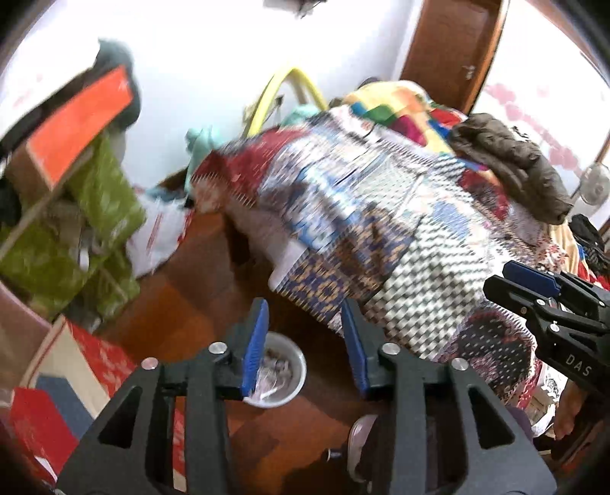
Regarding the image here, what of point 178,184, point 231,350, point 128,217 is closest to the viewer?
point 231,350

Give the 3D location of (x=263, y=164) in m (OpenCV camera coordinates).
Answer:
(-0.082, -0.158, 0.436)

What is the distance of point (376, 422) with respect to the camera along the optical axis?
1.727 feet

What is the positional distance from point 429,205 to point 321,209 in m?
0.27

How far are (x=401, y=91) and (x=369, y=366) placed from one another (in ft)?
3.38

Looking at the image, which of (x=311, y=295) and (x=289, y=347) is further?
(x=289, y=347)

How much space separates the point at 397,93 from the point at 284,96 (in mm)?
774

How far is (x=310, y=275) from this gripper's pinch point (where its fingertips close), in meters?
0.30

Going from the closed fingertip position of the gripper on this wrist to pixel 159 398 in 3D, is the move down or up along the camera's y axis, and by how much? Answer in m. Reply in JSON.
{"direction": "down", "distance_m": 0.017}

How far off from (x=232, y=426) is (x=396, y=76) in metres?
3.44

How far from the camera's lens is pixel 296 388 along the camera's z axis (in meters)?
0.47

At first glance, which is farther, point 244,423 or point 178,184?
point 178,184

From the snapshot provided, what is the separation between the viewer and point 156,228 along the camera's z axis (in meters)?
0.71

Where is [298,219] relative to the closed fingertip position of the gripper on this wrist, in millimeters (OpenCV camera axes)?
(-11, -79, 267)

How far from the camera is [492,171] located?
1.829 feet

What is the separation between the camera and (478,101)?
1395 millimetres

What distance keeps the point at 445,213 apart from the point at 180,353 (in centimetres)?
85.5

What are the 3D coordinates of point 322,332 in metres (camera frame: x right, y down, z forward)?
(0.058, 0.293, 0.744)

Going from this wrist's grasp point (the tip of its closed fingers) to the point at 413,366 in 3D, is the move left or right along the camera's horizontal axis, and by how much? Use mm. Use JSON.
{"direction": "right", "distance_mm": 39}

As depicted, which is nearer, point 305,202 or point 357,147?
point 305,202

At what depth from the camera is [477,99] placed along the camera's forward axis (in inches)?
54.90

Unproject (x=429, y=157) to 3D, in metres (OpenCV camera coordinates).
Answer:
(0.414, -0.290, 0.663)

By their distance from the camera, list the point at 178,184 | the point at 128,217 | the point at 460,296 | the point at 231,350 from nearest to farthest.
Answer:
1. the point at 231,350
2. the point at 460,296
3. the point at 128,217
4. the point at 178,184

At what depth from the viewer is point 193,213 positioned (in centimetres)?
91.2

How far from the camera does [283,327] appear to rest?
73.7cm

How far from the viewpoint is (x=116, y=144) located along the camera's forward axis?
63.1 centimetres

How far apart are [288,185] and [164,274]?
0.65m
